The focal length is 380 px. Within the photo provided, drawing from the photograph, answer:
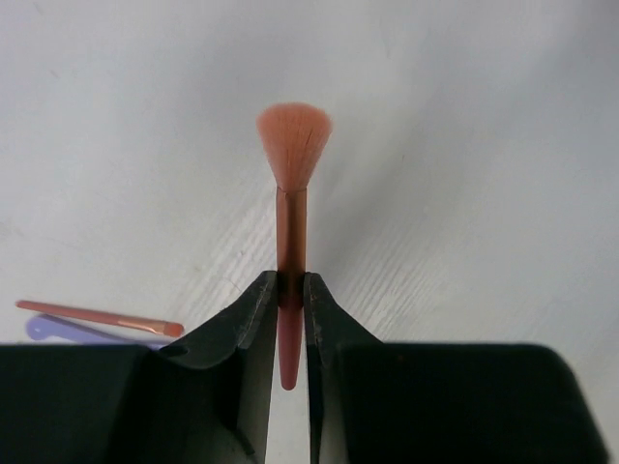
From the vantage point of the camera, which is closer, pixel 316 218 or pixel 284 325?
pixel 284 325

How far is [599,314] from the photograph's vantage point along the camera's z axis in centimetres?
23.0

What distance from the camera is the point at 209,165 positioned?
229mm

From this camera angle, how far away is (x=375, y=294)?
9.11 inches

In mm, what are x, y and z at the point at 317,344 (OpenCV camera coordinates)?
(3, 22, 79)

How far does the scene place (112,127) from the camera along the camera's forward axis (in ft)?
0.75

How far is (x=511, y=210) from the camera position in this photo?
227 millimetres

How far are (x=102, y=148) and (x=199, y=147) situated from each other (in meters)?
0.06

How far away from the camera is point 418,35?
0.22 meters

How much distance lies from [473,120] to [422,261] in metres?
0.09

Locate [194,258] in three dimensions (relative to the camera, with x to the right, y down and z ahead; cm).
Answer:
(-6.8, 1.2, 23.2)

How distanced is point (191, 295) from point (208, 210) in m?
0.05

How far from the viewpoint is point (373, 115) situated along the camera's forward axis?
0.23 metres

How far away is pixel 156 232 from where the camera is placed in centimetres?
23.1

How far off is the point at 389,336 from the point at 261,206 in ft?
0.37

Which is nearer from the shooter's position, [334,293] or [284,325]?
[284,325]

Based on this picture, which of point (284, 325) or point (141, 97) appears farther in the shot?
point (141, 97)

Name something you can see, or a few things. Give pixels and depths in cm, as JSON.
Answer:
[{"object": "orange-pink makeup brush", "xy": [293, 145], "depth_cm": 11.6}, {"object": "orange pencil", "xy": [97, 317], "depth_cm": 23.4}]
